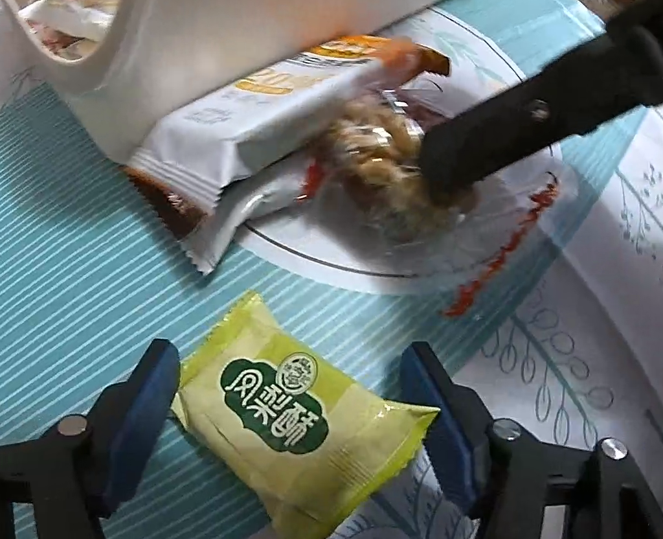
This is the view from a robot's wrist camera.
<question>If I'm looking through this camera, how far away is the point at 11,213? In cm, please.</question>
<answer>Approximately 12.4 cm.</answer>
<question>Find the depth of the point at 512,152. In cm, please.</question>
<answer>Approximately 10.1 cm.</answer>
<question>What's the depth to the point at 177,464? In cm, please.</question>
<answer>Approximately 10.5 cm.</answer>
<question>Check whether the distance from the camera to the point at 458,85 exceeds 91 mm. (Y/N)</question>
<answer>Y.</answer>
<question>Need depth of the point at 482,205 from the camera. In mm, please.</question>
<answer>Approximately 153 mm.</answer>
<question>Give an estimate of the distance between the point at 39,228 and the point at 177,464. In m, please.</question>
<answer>Approximately 0.103 m.</answer>
